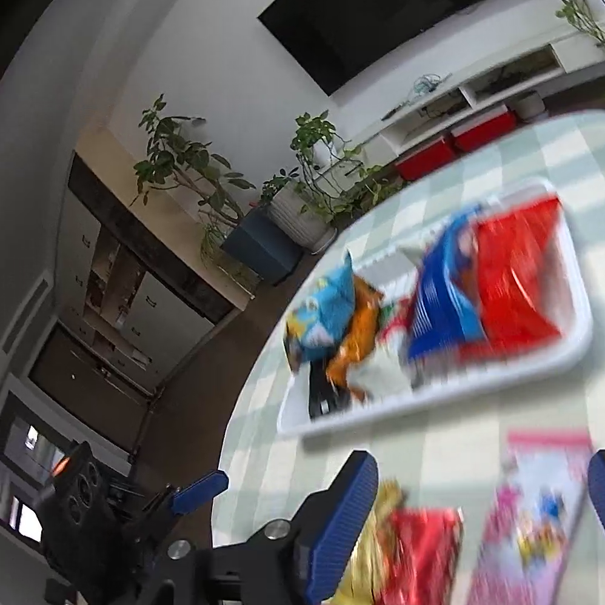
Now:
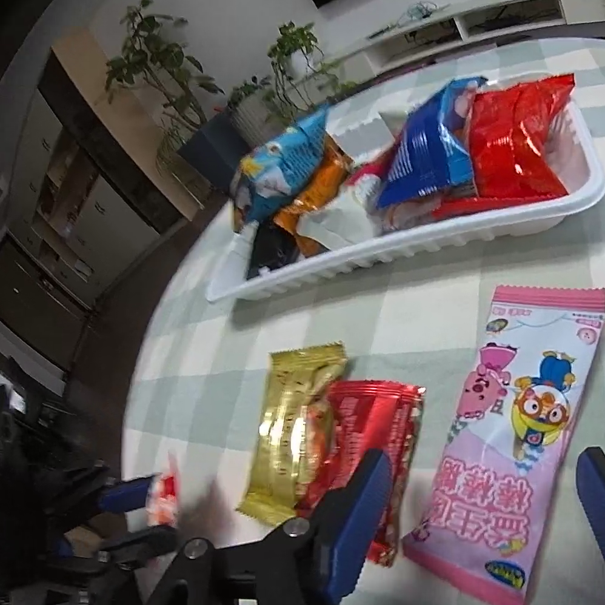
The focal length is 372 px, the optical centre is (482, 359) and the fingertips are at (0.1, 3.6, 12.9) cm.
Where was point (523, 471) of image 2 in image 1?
[529, 583]
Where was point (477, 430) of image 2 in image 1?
[497, 551]
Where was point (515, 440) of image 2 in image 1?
[523, 560]
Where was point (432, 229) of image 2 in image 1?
[452, 387]
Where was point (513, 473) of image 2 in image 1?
[522, 584]
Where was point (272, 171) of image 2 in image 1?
[314, 328]
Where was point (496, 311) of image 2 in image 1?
[508, 452]
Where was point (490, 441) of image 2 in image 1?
[506, 559]
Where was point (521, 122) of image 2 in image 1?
[513, 264]
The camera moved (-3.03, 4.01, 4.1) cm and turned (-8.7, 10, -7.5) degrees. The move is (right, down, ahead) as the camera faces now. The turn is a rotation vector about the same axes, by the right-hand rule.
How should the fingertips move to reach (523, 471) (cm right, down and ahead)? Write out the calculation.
Same point in image 1: (529, 583)
Lens distortion: large, but it has little effect on this depth
Corrected for the turn = (529, 583) rotated by (8.7, -10, 7.5) degrees = (439, 512)
Disparity in x = 439 - 523 = -84 px
Pixels from centre = 439 - 482 = -43 px
Depth = (focal length * move right - pixels from centre * move ahead) / disparity = (372 * (-3.03) - (-43) * 4.1) / (-84) = (-1127.16 - (-176.3)) / (-84) = -950.86 / (-84) = 11.3 cm
Right of the camera = (x - centre x) * depth / focal length = (523 - 482) * 11.3 / 372 = 1.2 cm
Down from the camera = (y - centre y) * depth / focal length = (471 - 359) * 11.3 / 372 = 3.4 cm
From the fingertips = (right, down, depth) - fingertips = (1.2, 3.4, 11.3) - (0.1, 3.6, 12.9) = (1.1, -0.2, -1.6) cm
Is that point where the fingertips would close? yes
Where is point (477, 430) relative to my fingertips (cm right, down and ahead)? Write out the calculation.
Same point in image 1: (497, 551)
Lens distortion: large, but it has little effect on this depth
Corrected for the turn = (497, 551) rotated by (8.7, -10, 7.5) degrees = (412, 482)
Disparity in x = 412 - 477 = -65 px
Pixels from centre = 412 - 482 = -70 px
Depth = (focal length * move right - pixels from centre * move ahead) / disparity = (372 * (-3.03) - (-70) * 4.1) / (-65) = (-1127.16 - (-287)) / (-65) = -840.16 / (-65) = 12.9 cm
Right of the camera = (x - centre x) * depth / focal length = (477 - 482) * 12.9 / 372 = -0.2 cm
Down from the camera = (y - centre y) * depth / focal length = (430 - 359) * 12.9 / 372 = 2.5 cm
From the fingertips = (right, down, depth) - fingertips = (-0.2, 2.5, 12.9) - (0.1, 3.6, 12.9) = (-0.3, -1.1, 0.0) cm
Is that point where the fingertips would close? maybe
